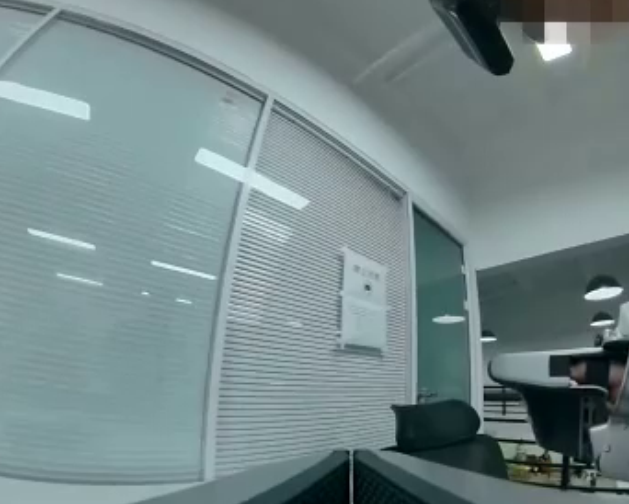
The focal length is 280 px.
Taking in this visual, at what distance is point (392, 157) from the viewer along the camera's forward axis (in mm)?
1972

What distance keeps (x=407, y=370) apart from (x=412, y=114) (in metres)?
2.263

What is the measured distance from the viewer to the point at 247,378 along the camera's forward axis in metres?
0.883

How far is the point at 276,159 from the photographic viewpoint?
1.290m

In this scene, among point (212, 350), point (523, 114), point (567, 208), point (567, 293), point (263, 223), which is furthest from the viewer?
point (567, 293)

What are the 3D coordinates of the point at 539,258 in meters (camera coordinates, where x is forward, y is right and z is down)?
(1.995, 1.934, -0.036)

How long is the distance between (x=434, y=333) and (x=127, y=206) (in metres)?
1.783

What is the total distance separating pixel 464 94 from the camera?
7.827 feet

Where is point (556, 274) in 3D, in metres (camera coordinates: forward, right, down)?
(3.257, 3.539, 0.161)

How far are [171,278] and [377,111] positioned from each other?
1.895 m

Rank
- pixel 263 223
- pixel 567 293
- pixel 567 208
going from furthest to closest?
pixel 567 293
pixel 567 208
pixel 263 223

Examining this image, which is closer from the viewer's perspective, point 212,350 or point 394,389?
point 212,350

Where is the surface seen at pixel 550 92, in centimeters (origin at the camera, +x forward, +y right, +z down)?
(206.5, 215.7, -167.7)

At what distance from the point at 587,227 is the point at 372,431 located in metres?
2.330

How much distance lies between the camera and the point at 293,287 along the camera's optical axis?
1.121m

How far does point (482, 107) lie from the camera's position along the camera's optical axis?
2.445m

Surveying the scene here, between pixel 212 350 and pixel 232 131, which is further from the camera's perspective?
pixel 232 131

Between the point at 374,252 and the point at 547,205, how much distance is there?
6.117 ft

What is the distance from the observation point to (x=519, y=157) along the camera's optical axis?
7.887 feet

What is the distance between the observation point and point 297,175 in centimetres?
133.4

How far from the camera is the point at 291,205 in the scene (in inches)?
49.43

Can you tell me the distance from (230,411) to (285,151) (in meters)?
1.130

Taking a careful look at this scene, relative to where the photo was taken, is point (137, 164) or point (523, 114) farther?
point (523, 114)
